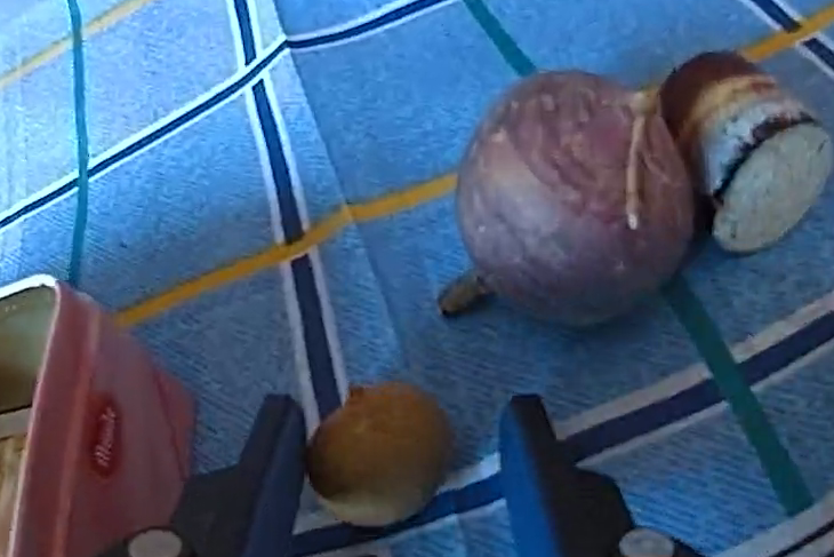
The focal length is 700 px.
the small brown fruit at (x=378, y=455) - width (cm):
2.7
straight-line distance the small brown fruit at (x=378, y=455) to the blue checked cloth at (x=214, y=104) (cm):
15.6
